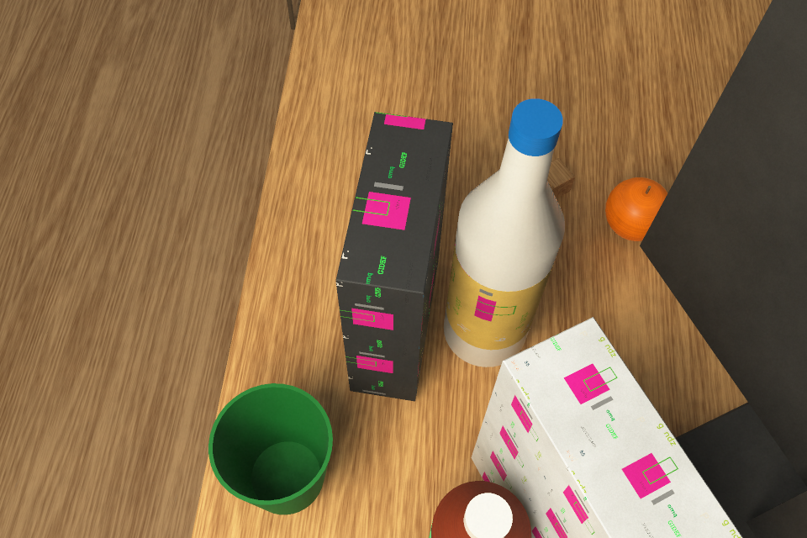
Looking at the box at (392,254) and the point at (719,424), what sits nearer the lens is the box at (392,254).
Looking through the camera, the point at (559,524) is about 20.5 in away.
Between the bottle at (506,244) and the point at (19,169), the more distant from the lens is the point at (19,169).
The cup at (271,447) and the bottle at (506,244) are 11.0 in apart.
